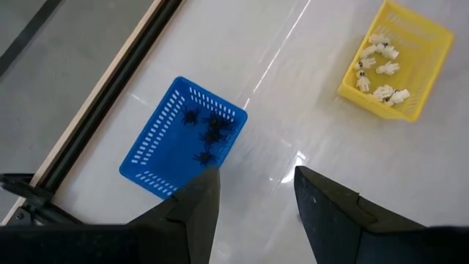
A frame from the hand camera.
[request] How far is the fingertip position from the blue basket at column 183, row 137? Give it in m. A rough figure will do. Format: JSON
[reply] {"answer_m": 0.27}
